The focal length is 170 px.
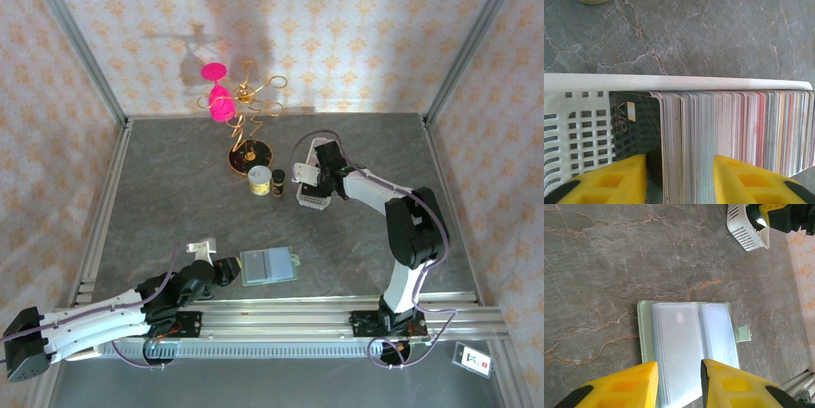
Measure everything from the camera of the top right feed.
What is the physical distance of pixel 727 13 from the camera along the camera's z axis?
6.70 inches

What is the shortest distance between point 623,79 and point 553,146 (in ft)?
0.23

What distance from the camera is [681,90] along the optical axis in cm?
10.5

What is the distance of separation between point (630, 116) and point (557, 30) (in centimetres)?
7.2

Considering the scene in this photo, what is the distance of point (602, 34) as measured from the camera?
117mm

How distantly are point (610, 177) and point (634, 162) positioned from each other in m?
0.01

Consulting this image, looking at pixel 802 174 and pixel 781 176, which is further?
pixel 802 174

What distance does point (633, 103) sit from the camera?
9.3cm

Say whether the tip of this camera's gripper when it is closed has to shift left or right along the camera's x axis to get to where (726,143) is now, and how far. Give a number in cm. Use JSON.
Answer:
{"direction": "right", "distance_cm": 3.0}

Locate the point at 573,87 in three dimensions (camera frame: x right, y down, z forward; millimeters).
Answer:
(-51, -6, 78)

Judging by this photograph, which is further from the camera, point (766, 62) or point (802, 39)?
point (802, 39)

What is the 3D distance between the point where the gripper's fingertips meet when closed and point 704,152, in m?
0.02

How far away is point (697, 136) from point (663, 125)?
0.082 ft

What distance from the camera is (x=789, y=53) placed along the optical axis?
0.23 meters

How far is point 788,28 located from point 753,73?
9.2cm

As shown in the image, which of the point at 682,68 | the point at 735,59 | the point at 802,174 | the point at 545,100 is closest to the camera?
the point at 545,100

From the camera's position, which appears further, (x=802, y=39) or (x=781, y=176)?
(x=802, y=39)

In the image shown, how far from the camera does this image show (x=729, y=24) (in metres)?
0.17

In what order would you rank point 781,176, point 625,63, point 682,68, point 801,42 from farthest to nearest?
1. point 801,42
2. point 682,68
3. point 625,63
4. point 781,176

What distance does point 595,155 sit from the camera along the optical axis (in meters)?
0.12

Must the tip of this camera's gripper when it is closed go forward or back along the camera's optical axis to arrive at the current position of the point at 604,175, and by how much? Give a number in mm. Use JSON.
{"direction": "back", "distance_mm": 23}

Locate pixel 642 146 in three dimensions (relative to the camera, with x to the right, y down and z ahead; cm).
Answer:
(-2.2, 2.6, 9.4)

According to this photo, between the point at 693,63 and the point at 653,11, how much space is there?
0.181ft

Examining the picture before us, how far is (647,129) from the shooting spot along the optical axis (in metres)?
0.09

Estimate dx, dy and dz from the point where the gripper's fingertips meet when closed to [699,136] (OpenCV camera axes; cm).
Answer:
(1.1, -1.4, 0.6)

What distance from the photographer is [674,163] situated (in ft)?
0.30

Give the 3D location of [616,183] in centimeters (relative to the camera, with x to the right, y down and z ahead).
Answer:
(-2.9, 3.6, 7.3)
